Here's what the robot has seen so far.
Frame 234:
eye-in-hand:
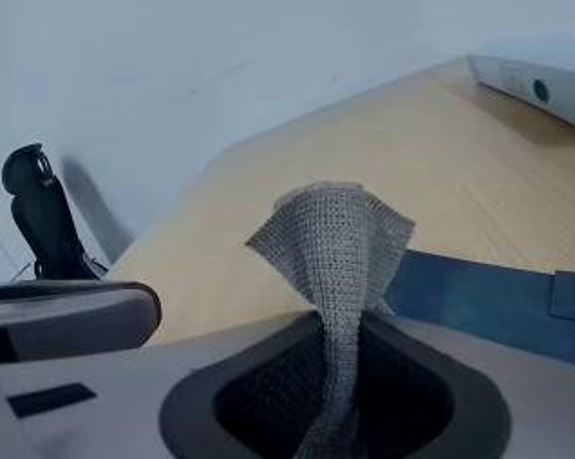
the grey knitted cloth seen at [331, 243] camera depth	4.1 inches
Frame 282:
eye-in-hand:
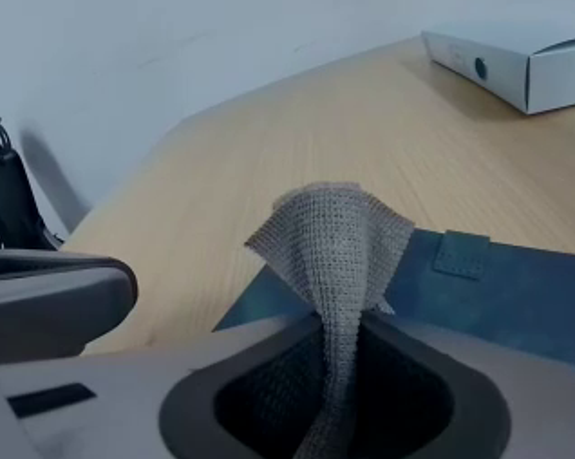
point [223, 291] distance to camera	7.9 inches
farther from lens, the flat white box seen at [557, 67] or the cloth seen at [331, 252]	the flat white box
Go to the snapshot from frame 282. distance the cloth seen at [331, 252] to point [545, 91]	10.2 inches
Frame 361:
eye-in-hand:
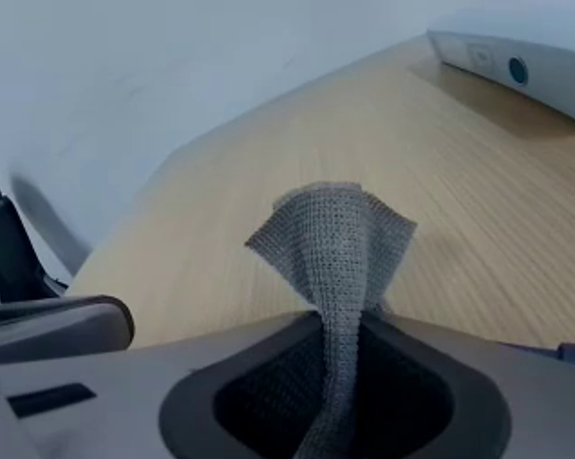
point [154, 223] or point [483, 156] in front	point [483, 156]
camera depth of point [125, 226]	19.2 inches
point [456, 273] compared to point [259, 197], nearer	point [456, 273]
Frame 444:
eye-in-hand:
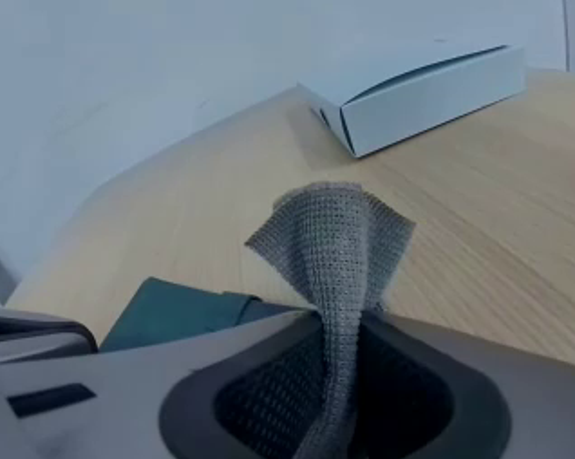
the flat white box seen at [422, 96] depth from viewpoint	9.0 inches
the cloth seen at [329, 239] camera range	4.1 inches
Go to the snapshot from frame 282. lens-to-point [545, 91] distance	6.3 inches
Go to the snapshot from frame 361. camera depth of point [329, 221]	4.2 inches
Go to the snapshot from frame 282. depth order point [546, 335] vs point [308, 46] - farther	point [308, 46]
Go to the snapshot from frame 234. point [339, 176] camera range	13.3 inches
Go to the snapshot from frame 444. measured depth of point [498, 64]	8.2 inches
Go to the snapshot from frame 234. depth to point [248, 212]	14.9 inches
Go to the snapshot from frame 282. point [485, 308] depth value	3.7 inches
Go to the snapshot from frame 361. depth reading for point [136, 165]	37.5 inches
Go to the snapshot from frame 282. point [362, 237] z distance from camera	4.1 inches
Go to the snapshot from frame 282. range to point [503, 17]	21.5 inches
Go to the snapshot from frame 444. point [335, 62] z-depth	31.5 inches
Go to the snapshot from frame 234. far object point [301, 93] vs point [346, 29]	point [301, 93]
